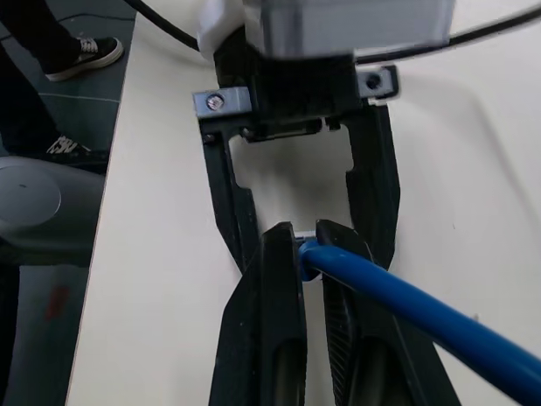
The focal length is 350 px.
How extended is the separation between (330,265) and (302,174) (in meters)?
0.11

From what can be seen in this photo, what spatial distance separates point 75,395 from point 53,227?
215 mm

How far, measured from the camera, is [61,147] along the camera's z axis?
92.4 cm

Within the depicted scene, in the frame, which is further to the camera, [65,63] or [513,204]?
[65,63]

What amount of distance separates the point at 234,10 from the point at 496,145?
0.533 feet

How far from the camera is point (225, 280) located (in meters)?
0.15

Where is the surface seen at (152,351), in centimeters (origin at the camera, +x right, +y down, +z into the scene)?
(-5.0, 6.3, 14.7)

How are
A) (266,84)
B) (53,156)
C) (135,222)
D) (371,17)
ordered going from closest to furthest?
(371,17) → (266,84) → (135,222) → (53,156)

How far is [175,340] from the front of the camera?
0.484 ft

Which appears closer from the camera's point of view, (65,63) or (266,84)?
(266,84)

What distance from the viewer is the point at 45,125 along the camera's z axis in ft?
2.96

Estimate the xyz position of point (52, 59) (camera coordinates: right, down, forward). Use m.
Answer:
(-0.634, -0.419, 0.991)

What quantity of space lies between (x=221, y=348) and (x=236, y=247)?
7.5 cm

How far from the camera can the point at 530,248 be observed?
0.17 metres

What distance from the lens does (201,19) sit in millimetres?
125

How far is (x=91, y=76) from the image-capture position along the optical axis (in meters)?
1.07

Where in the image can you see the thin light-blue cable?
[405,311]

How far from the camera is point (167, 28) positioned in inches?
8.11
